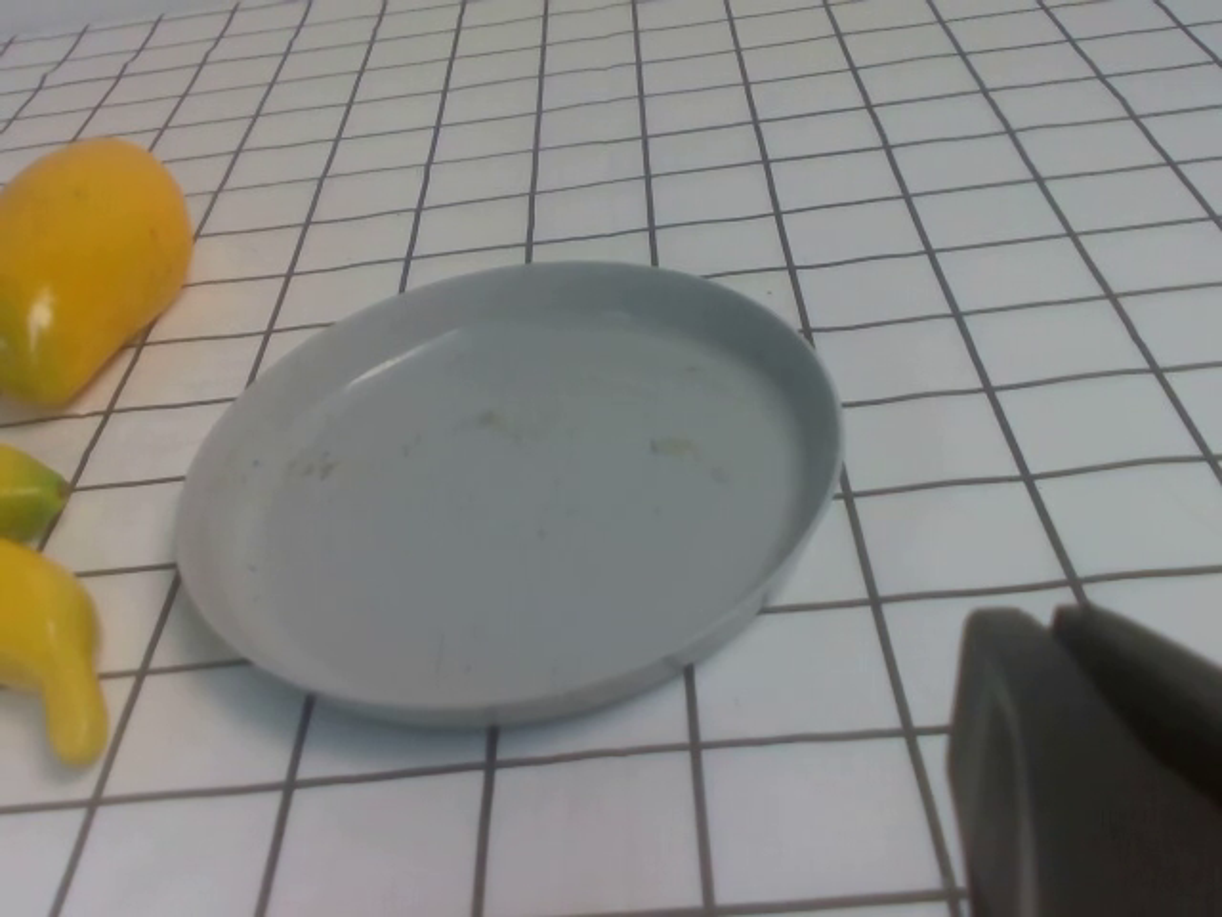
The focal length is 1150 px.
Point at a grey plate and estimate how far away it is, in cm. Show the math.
Location: (514, 478)
Edge pixels: (183, 578), (840, 414)
Apparent span = √((840 - 183)² + (578 - 414)²) = 677 px
Actual span ≈ 19.8 cm
Distance from the camera = focal length × actual span / apparent span = 1150 × 19.8 / 677 = 33.6 cm
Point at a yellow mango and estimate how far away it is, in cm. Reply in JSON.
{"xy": [86, 266], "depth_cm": 43.0}
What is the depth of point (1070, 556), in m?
0.32
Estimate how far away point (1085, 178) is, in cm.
47.5
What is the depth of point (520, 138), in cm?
57.8
